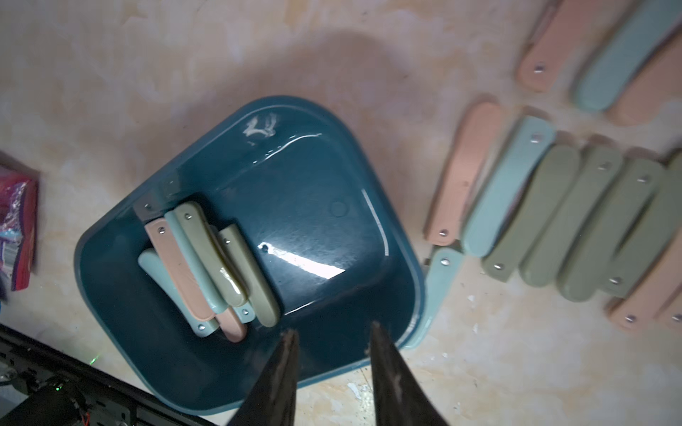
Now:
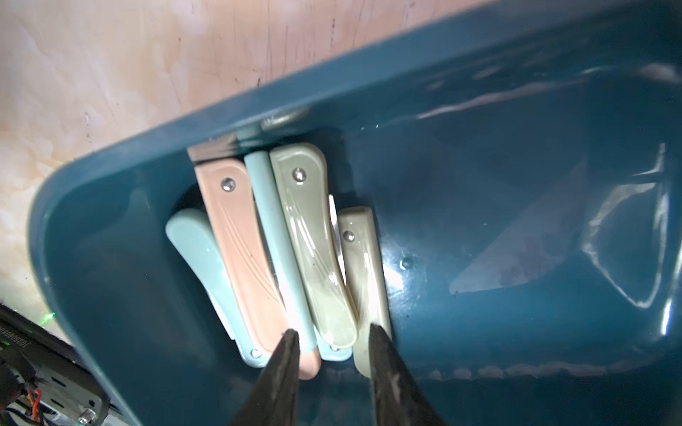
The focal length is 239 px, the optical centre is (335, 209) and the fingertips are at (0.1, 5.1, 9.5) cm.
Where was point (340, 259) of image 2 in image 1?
[226, 255]
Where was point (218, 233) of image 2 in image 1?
[161, 257]
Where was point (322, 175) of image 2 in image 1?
[198, 214]
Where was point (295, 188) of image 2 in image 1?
[187, 223]
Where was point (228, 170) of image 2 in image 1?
[160, 223]
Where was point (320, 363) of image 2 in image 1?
[244, 327]
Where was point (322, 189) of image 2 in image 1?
[200, 220]
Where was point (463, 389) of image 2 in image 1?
[326, 316]
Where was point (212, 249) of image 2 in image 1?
[162, 267]
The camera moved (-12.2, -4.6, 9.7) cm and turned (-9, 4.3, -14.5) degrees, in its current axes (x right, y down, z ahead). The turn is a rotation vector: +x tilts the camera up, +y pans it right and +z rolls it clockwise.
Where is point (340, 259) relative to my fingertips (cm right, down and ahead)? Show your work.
In image 1: (226, 255)
Lens distortion: small
With the camera's turn undone = (226, 255) rotated by (9, -4.3, 14.5) degrees = (201, 187)
Disparity in x = 201 - 340 = -139 px
Pixels from centre = 201 - 335 = -134 px
Depth = (focal length · move right - pixels from centre · move ahead) / disparity = (239 · (-12.2) - (-134) · 9.7) / (-139) = (-2915.8 - (-1299.8)) / (-139) = -1616 / (-139) = 11.6 cm
Right of the camera ≈ 0.2 cm
Down from the camera ≈ 2.3 cm
From the fingertips = (right, down, depth) - fingertips = (0.2, 2.3, 11.6) - (0.1, 5.1, 9.5) = (0.1, -2.8, 2.1) cm
Between the fingers? no
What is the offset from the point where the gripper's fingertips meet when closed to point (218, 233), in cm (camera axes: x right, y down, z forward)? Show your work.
In image 1: (161, 257)
Lens distortion: small
With the camera's turn undone = (161, 257) rotated by (9, -4.3, 14.5) degrees = (131, 171)
Disparity in x = 131 - 218 = -87 px
Pixels from centre = 131 - 335 = -204 px
Depth = (focal length · move right - pixels from centre · move ahead) / disparity = (239 · (-12.2) - (-204) · 9.7) / (-87) = (-2915.8 - (-1978.8)) / (-87) = -937 / (-87) = 10.8 cm
Right of the camera = (x - centre x) · depth / focal length = (218 - 335) · 10.8 / 239 = -5.3 cm
Down from the camera = (y - centre y) · depth / focal length = (233 - 209) · 10.8 / 239 = 1.1 cm
From the fingertips = (right, down, depth) - fingertips = (-5.3, 1.1, 10.8) - (0.1, 5.1, 9.5) = (-5.4, -4.0, 1.3) cm
Between the fingers? no
